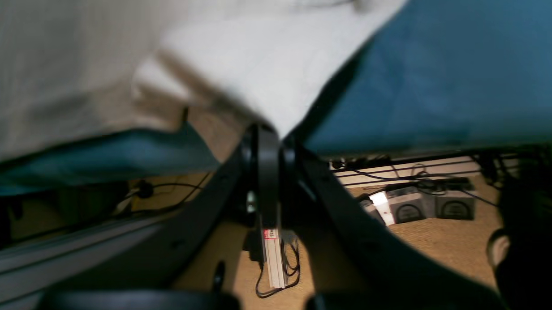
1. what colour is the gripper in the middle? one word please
black
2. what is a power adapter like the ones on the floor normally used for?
it's used to supply power from a wall socket to an electronic device.
3. Checking: how far is the blue desk cloth at (435, 72) from the spot at pixel (333, 123)? A rough figure will do.
7 centimetres
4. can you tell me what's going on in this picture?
a dark gripper is up against a pale, crumpled cloth on a blue surface, with cables and small boxes on the brown floor below.
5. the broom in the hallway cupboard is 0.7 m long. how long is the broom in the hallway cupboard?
the broom is 0.7 m long.
